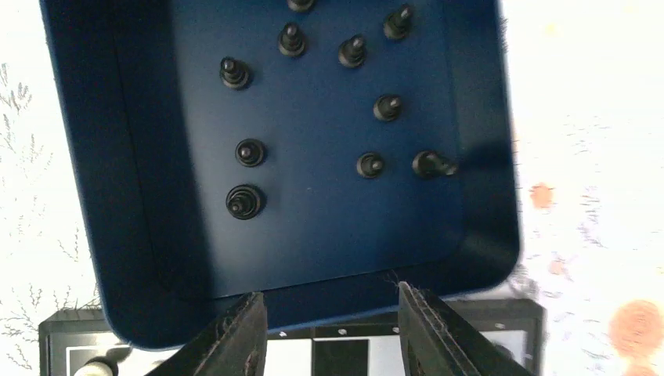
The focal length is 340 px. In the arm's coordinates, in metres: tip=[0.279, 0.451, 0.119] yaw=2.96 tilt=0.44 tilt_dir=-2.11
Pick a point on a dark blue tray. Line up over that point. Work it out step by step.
Dark blue tray: at (347, 234)
Going straight down, the gripper lands at: (314, 242)
Error right in the image ~ 0.019 m
Error up in the image ~ 0.005 m
Image right, in the arm's axes = (cos(yaw), sin(yaw)) = (cos(2.96), sin(2.96)) = (-0.984, 0.181)
Image up, in the arm's axes = (-sin(yaw), cos(yaw)) = (-0.181, -0.984)
Move = error right * image right + error up * image up = 0.019 * (-0.984, 0.181) + 0.005 * (-0.181, -0.984) = (-0.020, -0.001) m
Target = tip + move = (0.279, 0.451) + (-0.020, -0.001) = (0.259, 0.450) m
Distance to move = sqrt((-0.020)**2 + (-0.001)**2) = 0.02002 m
Already lined up (within 0.02 m)? 0.02002 >= 0.02, so no
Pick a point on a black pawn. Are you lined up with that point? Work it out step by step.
Black pawn: at (353, 47)
Going straight down, the gripper lands at: (314, 242)
Error right in the image ~ 0.020 m
Error up in the image ~ 0.106 m
Image right, in the arm's axes = (cos(yaw), sin(yaw)) = (cos(2.96), sin(2.96)) = (-0.984, 0.181)
Image up, in the arm's axes = (-sin(yaw), cos(yaw)) = (-0.181, -0.984)
Move = error right * image right + error up * image up = 0.020 * (-0.984, 0.181) + 0.106 * (-0.181, -0.984) = (-0.039, -0.101) m
Target = tip + move = (0.279, 0.451) + (-0.039, -0.101) = (0.240, 0.350) m
Distance to move = sqrt((-0.039)**2 + (-0.101)**2) = 0.108 m
Lined up (within 0.02 m)? 0.108 >= 0.02, so no
